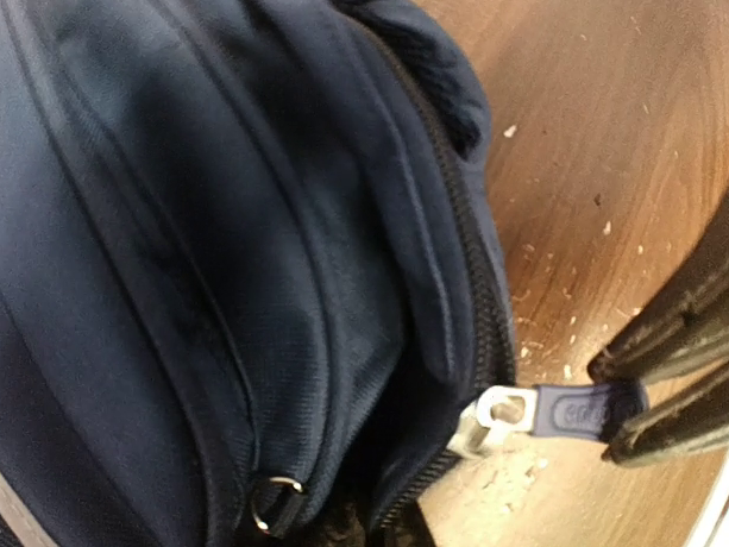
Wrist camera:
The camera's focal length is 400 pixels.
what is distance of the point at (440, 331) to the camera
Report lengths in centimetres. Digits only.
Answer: 7.2
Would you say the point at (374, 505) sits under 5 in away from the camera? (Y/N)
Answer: Y
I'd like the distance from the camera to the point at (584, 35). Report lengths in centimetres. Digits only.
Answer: 19.2
